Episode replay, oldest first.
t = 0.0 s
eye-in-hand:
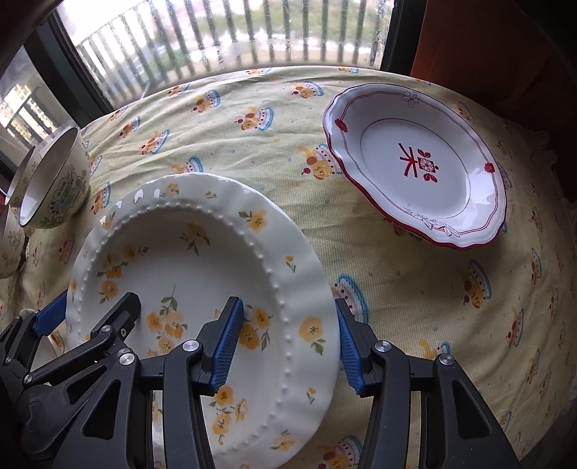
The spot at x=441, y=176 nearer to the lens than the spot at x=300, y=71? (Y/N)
Y.
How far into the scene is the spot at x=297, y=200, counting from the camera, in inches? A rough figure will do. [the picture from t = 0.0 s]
Approximately 6 inches.
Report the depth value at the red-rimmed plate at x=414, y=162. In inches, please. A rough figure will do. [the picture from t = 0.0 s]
Approximately 6 inches.
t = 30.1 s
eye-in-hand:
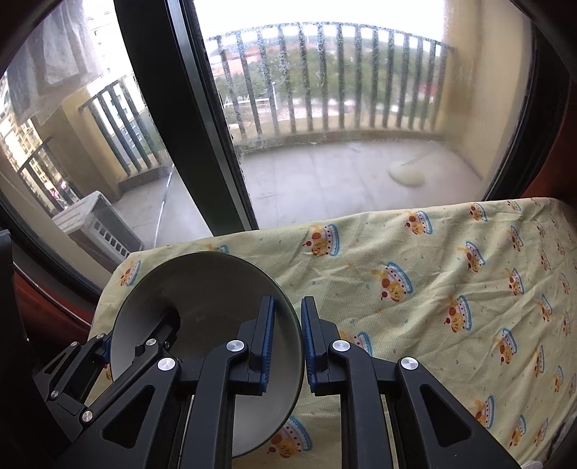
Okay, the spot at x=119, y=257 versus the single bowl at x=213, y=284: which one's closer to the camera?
The single bowl at x=213, y=284.
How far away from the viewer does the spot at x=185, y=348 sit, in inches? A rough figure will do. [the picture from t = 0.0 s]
Approximately 3 inches.
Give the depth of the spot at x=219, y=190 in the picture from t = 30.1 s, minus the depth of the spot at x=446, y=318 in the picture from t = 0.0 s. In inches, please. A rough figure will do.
9 inches.
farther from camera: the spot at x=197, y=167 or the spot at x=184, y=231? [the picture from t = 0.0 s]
The spot at x=197, y=167.
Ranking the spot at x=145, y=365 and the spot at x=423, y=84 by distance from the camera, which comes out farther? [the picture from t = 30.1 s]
The spot at x=423, y=84.
